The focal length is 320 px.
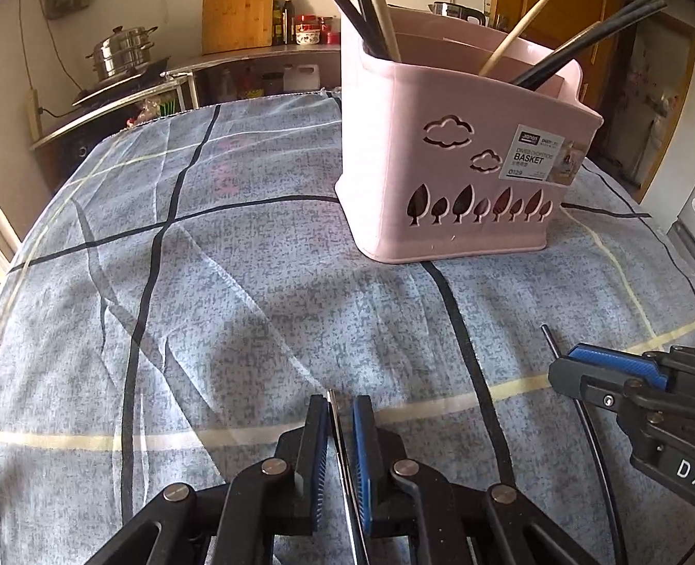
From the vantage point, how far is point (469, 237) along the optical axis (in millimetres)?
185

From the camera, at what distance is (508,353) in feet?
0.46

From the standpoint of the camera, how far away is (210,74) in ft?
3.38

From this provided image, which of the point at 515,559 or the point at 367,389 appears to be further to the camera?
the point at 367,389

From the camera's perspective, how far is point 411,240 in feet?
0.58

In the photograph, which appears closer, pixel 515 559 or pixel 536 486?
pixel 515 559

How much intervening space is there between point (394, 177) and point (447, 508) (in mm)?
136

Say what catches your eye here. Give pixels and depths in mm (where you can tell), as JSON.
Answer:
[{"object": "pink divided chopstick basket", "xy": [455, 179], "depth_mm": 152}, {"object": "cloth-covered table", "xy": [191, 283], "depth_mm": 161}, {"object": "steel pot", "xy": [124, 55]}, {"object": "thin metal chopstick", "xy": [349, 500], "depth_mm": 95}]

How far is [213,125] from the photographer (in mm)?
335

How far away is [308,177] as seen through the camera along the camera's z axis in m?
0.23

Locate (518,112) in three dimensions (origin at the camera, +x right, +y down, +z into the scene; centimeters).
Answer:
(8.1, -8.5, 12.2)

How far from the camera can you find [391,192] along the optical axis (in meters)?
0.15

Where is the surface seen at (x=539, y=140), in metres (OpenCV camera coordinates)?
(0.102, -0.080, 0.136)

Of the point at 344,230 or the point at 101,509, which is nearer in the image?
the point at 101,509

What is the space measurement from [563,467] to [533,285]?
0.11 m

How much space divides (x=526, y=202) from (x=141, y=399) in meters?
0.24

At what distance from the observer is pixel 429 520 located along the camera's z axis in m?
0.05

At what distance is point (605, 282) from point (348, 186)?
0.658 ft
